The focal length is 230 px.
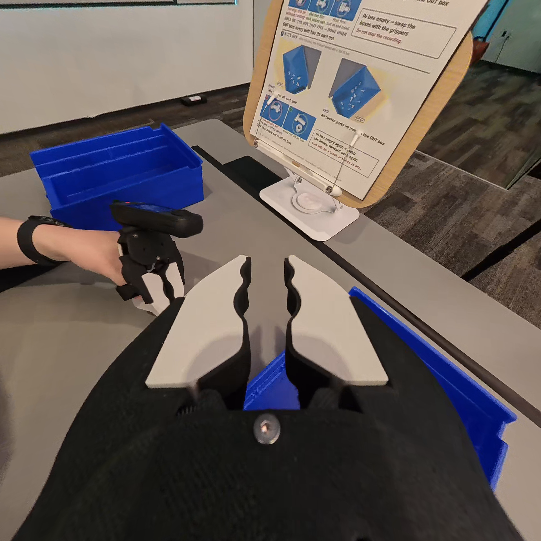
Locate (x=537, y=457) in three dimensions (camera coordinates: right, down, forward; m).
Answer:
(0.359, 0.252, 0.305)

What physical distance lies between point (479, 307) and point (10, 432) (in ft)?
2.483

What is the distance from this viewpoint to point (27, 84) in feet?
6.130

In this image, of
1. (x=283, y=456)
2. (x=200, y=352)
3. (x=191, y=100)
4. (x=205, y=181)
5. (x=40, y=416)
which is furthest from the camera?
(x=191, y=100)

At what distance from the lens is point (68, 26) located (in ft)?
5.978

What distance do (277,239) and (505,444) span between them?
0.431 meters

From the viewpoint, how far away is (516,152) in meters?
2.449

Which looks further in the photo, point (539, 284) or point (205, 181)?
point (539, 284)

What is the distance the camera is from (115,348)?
35.3 cm

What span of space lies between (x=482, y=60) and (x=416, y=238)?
6096mm

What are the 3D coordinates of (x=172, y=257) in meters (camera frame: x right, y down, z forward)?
(-0.152, -0.020, 0.351)

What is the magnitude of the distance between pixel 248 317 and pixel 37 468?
31.1cm

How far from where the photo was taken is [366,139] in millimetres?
346

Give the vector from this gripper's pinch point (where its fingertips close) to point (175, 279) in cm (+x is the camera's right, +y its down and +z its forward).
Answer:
(-14.6, 2.1, 20.6)

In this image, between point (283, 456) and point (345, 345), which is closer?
point (283, 456)

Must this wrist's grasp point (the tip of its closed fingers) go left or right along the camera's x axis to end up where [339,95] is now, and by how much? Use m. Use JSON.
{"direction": "right", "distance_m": 0.108}

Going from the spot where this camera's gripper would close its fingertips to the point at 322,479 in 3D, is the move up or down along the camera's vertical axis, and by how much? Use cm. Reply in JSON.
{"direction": "down", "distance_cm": 4.6}

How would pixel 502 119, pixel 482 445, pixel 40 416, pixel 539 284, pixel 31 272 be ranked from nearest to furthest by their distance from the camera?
pixel 482 445 < pixel 40 416 < pixel 31 272 < pixel 539 284 < pixel 502 119

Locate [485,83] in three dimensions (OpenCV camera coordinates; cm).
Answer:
(370.5, -322.5, 390.9)

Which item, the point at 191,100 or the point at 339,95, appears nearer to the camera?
the point at 339,95

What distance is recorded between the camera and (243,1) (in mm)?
2474

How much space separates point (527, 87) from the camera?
393.1cm

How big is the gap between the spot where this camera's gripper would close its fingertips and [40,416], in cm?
39.1

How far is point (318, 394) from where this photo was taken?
60mm

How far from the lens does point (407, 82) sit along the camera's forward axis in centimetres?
29.6

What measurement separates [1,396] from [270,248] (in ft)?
1.515

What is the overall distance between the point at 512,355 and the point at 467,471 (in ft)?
1.677
